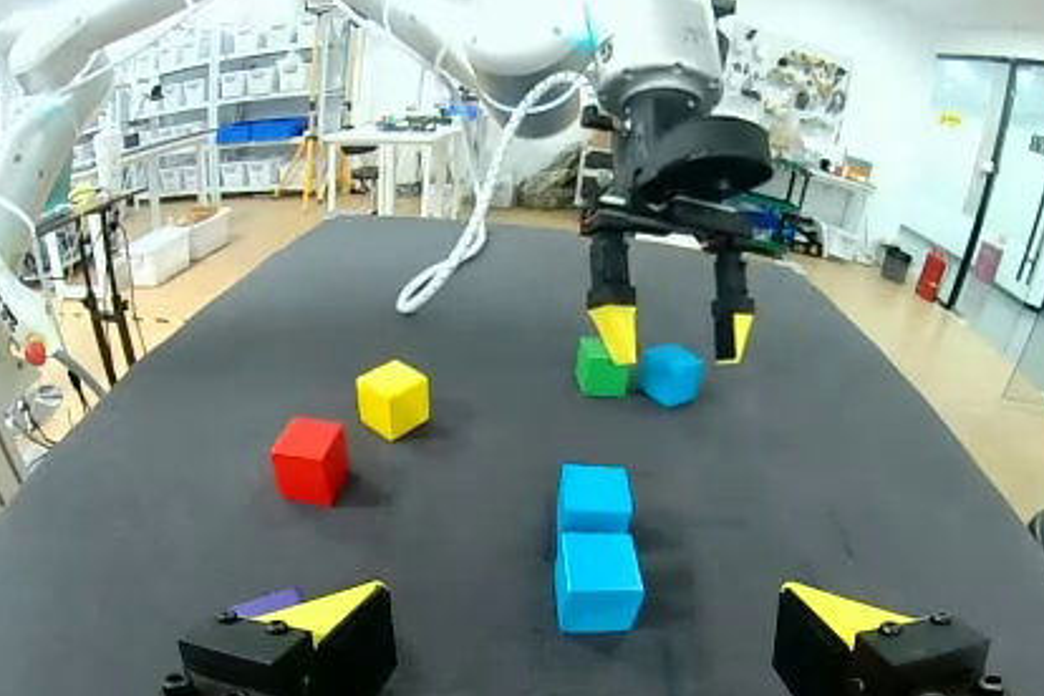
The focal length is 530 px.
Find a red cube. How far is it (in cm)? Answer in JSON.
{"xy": [311, 450], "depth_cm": 22.3}
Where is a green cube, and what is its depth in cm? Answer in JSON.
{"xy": [601, 379], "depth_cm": 35.4}
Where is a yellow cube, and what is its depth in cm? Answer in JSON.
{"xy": [394, 392], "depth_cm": 27.4}
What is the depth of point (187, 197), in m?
3.528
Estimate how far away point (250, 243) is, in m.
2.679
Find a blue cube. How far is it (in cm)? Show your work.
Pixel: (596, 563)
Endpoints: (556, 582), (641, 582)
Span in pixels = 641 - 556 = 85 px
Physical span ≈ 3.2 cm
Depth = focal length × physical span / span in pixels = 530 × 3.2 / 85 = 20.0 cm
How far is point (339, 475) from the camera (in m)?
0.243
